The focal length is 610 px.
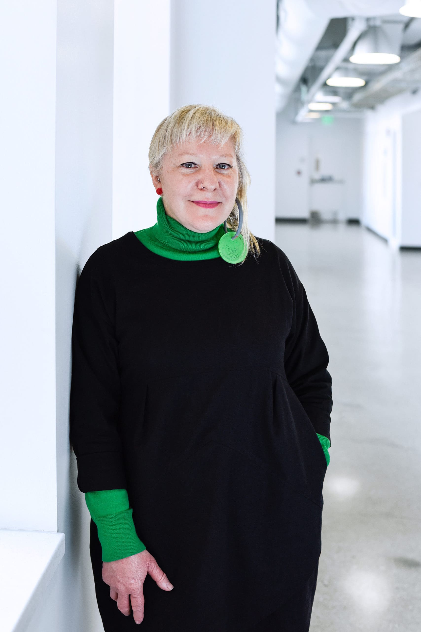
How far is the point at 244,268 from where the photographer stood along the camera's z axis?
1.42 meters

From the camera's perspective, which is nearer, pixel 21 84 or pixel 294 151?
pixel 21 84

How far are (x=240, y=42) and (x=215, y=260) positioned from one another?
2.55 metres

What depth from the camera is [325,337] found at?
669cm

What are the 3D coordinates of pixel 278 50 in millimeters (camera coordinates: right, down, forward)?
(1067, -4131, 9531)

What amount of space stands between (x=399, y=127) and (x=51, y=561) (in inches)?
591

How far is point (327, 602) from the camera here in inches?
102

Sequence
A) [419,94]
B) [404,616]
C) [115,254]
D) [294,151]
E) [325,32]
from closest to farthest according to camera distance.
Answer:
[115,254]
[404,616]
[325,32]
[419,94]
[294,151]

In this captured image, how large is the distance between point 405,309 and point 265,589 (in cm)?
714

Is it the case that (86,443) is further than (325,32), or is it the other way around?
(325,32)

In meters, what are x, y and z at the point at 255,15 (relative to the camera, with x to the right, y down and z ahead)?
(0.26, -1.69, 3.45)

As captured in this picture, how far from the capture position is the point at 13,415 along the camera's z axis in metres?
1.19

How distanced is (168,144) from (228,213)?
0.66 feet

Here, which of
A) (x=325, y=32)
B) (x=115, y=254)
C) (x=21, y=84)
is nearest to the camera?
(x=21, y=84)

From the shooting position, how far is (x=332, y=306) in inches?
325

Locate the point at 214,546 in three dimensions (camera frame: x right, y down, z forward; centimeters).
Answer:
(1, 50, 132)

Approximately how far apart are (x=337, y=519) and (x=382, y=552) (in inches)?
12.7

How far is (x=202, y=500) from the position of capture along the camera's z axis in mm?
1317

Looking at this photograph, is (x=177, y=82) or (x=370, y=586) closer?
(x=370, y=586)

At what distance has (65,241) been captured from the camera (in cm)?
124

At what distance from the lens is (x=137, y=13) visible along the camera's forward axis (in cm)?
274

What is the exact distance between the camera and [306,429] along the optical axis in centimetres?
145

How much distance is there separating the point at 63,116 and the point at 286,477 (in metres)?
0.89
